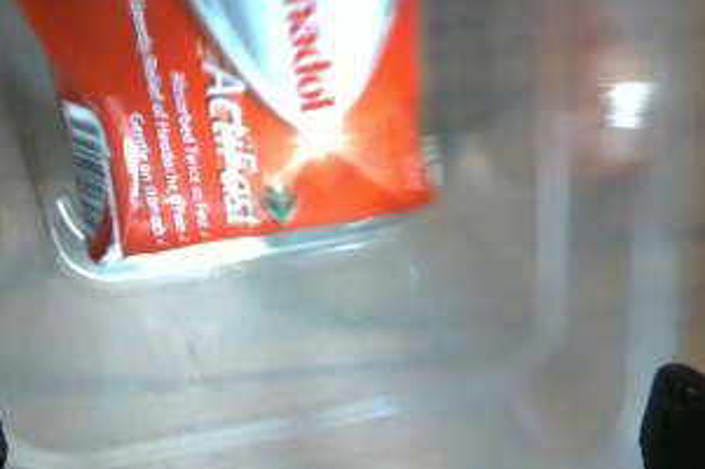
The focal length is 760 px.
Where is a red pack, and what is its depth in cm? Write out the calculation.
Pixel: (233, 45)
Edge pixels: (67, 119), (418, 58)
Span in pixels = sqrt((418 - 67)^2 + (119 - 58)^2) = 356 px
Real span: about 7.9 cm
Distance = focal length * real span / span in pixels = 760 * 7.9 / 356 = 16.9 cm
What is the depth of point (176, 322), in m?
0.227
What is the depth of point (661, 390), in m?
0.091
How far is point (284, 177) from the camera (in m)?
0.171
